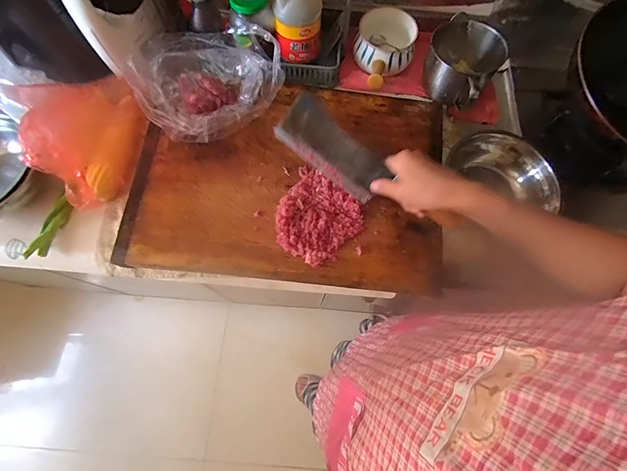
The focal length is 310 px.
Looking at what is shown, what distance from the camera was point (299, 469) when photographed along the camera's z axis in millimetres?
1104

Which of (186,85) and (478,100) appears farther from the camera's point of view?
(478,100)

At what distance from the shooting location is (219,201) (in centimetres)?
53.1

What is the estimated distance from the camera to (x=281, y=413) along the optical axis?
1181mm

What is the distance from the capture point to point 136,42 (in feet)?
1.846

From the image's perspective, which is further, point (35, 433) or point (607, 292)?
point (35, 433)

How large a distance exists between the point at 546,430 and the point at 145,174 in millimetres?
597

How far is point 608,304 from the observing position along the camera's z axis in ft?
0.789

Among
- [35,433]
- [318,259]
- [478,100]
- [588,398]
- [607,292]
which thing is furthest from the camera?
[35,433]

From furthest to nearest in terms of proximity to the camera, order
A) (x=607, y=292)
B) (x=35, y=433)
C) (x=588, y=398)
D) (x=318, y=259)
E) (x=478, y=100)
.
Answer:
(x=35, y=433) > (x=478, y=100) > (x=318, y=259) > (x=607, y=292) > (x=588, y=398)

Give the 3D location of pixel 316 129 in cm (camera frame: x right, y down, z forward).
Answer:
(0.4, -13.4, 39.4)

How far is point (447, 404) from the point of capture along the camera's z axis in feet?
0.870

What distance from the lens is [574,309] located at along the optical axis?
0.852ft

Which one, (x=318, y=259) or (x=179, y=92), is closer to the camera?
(x=318, y=259)

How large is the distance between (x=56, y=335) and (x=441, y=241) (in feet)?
6.408

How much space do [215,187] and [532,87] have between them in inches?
27.95

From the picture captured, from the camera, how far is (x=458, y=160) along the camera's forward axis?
58.3 cm

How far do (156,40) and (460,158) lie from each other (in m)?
0.612

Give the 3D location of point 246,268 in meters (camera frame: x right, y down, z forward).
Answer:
(-0.108, 0.052, 0.499)

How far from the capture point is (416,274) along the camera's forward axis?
0.515m

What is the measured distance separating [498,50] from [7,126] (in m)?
0.913

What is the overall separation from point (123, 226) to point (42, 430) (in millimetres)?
1176

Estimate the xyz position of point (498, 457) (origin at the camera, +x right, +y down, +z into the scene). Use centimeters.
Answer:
(11.6, 14.0, 19.7)
